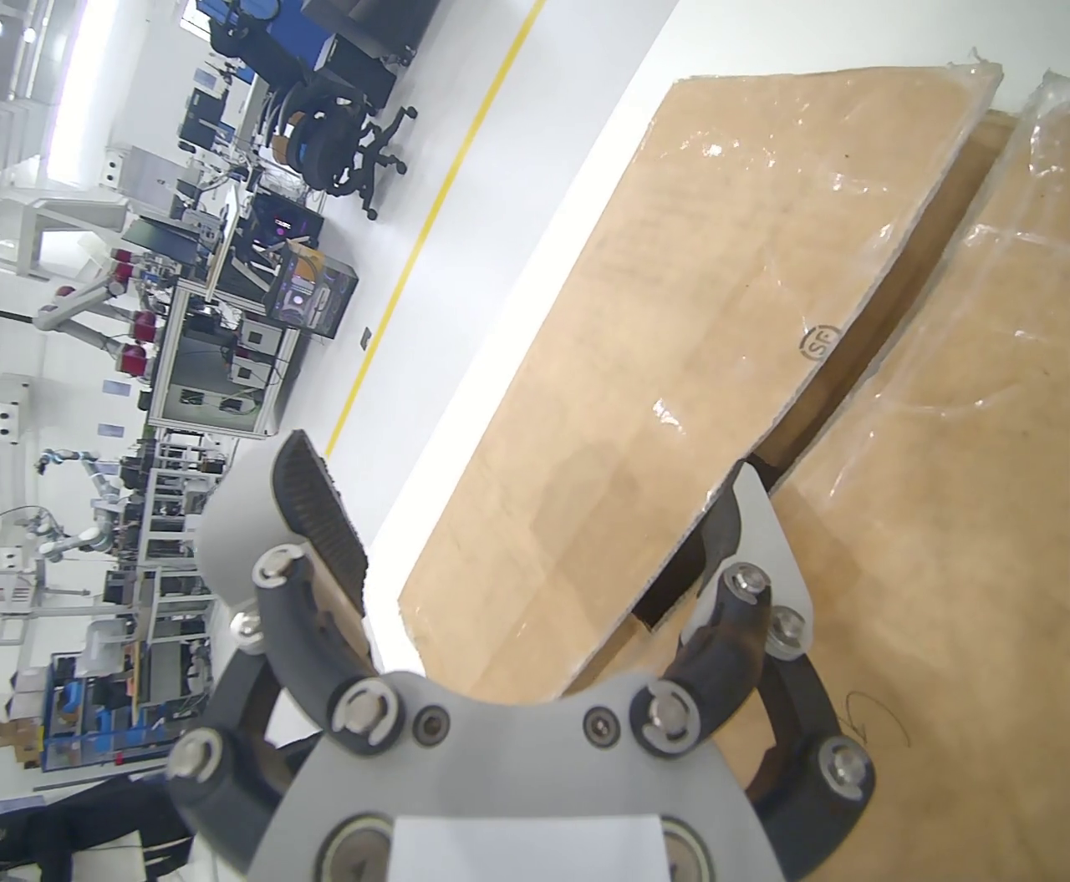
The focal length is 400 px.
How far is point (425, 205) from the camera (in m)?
2.044
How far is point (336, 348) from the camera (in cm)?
262.3
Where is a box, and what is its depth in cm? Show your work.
Location: (313, 286)
Edge pixels: (297, 327), (324, 254)
Size in the image = √((324 - 297)² + (327 - 254)²) = 78 px
Real size ≈ 50.7 cm
Distance from the camera = focal length · real size / size in the image = 400 · 50.7 / 78 = 260.0 cm
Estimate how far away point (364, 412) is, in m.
2.176
